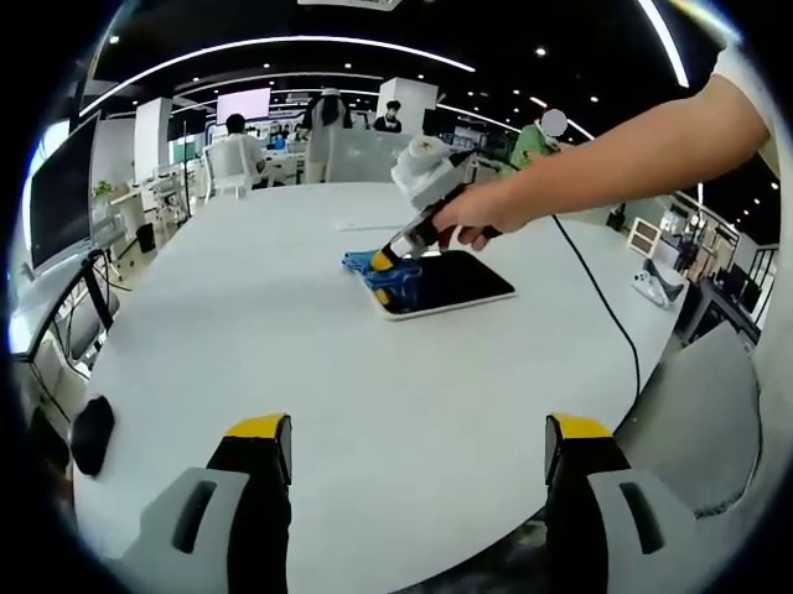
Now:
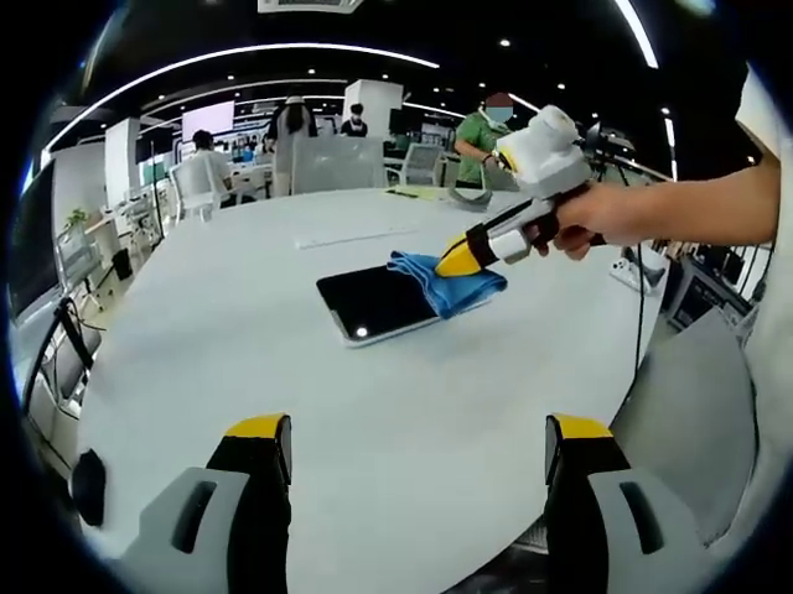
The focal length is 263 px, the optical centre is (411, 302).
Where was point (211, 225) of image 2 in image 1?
[241, 205]
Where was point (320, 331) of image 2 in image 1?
[344, 307]
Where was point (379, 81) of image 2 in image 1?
[415, 80]
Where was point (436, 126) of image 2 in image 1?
[468, 130]
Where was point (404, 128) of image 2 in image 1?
[437, 129]
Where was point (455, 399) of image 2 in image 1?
[466, 380]
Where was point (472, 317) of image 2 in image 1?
[488, 309]
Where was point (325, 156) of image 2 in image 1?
[358, 150]
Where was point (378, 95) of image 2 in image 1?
[413, 95]
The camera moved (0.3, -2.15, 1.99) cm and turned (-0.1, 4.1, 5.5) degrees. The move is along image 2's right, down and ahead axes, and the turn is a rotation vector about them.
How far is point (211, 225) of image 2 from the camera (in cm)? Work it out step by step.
In image 1: (241, 205)
Lens distortion: too large to triangulate
Depth: about 66.6 cm
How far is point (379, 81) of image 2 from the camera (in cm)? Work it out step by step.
In image 1: (415, 80)
Lens distortion: too large to triangulate
Depth: about 430.8 cm
